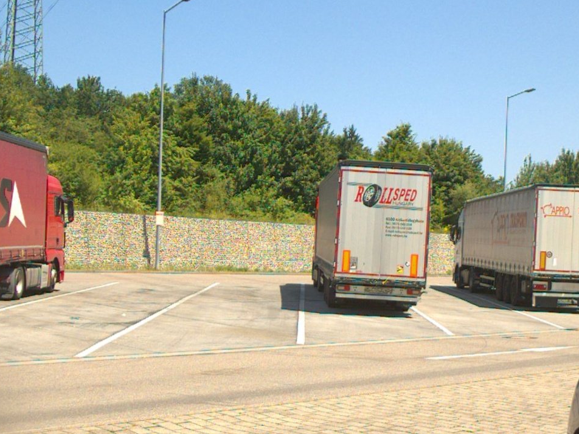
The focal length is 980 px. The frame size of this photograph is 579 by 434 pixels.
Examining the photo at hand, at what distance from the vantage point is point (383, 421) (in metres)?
8.61

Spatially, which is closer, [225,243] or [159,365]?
[159,365]

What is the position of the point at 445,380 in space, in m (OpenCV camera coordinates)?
(2.03, 2.04, 12.66)

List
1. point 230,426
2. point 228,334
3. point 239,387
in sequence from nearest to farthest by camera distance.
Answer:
point 230,426 < point 239,387 < point 228,334

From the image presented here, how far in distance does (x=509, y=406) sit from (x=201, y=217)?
144 ft

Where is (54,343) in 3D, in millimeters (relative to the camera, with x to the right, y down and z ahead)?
(-4100, 2098, 17193)

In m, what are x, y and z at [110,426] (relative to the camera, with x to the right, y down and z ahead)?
(-1.43, 1.60, 7.86)

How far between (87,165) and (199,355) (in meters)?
35.1

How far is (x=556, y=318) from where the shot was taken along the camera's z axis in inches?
1123

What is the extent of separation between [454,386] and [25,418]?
15.5ft

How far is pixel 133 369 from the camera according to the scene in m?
13.8

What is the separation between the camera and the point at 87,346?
55.6 feet

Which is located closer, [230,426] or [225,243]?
[230,426]

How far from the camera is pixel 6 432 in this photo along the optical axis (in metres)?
8.27

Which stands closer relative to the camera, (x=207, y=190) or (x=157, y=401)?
(x=157, y=401)

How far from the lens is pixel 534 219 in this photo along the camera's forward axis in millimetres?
31628

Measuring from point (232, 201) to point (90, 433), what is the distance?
48.1m

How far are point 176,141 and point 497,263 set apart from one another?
23812 mm

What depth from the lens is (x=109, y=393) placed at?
10980mm

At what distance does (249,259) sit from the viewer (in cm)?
5314

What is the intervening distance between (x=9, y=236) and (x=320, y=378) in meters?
14.4

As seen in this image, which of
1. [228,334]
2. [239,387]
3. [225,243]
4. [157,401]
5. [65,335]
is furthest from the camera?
[225,243]

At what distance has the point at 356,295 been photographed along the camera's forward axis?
26737 millimetres
